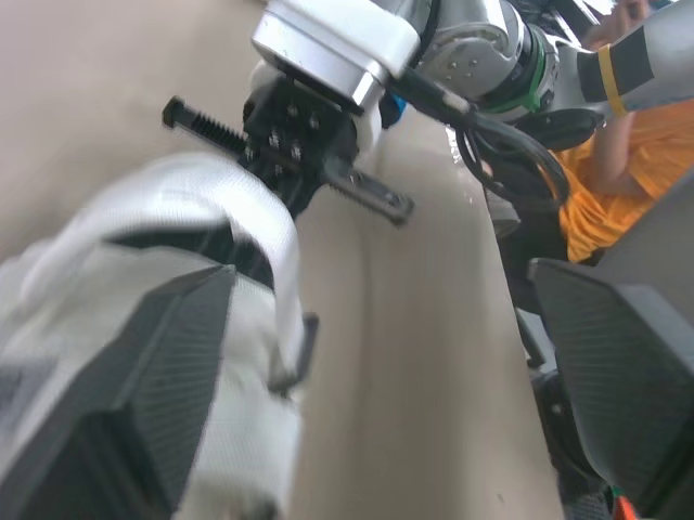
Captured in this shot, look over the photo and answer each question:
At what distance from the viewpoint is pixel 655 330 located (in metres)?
0.07

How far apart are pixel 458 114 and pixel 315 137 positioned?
0.06m

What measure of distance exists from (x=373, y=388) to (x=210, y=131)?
0.15 m

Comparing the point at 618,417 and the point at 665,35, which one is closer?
the point at 618,417

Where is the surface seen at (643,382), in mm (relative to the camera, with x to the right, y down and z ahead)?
(46, 19, 67)

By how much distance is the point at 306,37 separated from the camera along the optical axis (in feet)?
0.45

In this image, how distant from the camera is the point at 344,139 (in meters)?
0.18

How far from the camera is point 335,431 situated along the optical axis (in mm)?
193

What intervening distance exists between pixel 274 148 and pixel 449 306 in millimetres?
153

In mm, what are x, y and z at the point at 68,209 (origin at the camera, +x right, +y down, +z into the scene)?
(-131, -24, 197)

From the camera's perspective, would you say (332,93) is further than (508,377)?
No

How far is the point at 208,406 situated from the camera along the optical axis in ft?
0.27

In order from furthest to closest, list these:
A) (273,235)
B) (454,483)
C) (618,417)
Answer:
(454,483), (273,235), (618,417)

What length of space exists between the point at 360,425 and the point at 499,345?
0.379ft

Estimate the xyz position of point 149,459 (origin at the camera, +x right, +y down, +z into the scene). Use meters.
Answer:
(-0.029, 0.028, 0.061)

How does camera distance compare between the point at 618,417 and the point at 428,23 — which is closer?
the point at 618,417

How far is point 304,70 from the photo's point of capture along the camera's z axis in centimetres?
14.2

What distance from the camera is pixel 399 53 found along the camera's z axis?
0.453 feet

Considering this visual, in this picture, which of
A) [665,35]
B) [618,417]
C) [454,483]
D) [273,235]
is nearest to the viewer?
[618,417]

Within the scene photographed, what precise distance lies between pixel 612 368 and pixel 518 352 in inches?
8.36

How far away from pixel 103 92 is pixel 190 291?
0.749 feet

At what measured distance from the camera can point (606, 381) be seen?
0.247ft

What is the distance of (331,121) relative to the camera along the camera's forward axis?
0.17 m
